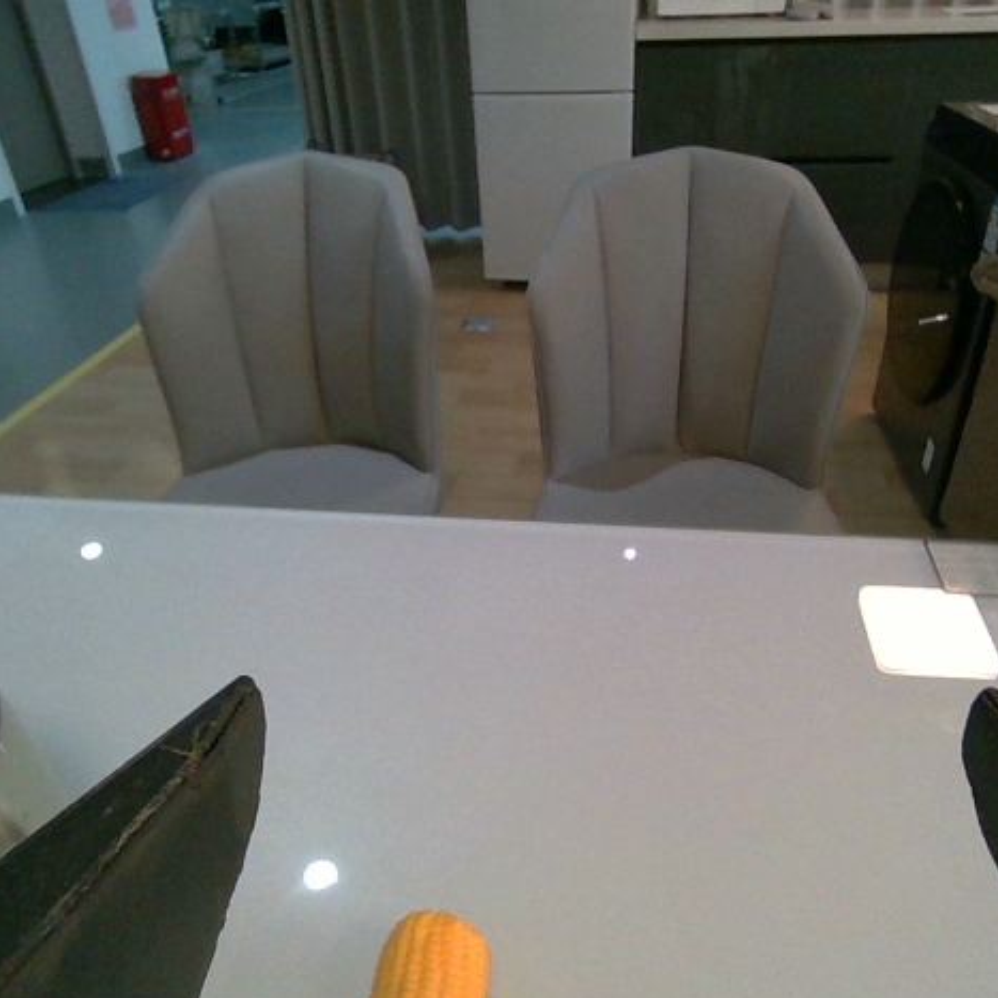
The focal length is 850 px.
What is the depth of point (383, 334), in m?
1.214
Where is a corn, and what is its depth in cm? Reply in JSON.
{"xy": [430, 973], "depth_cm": 36.6}
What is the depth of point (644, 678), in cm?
60.5
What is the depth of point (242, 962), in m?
0.423
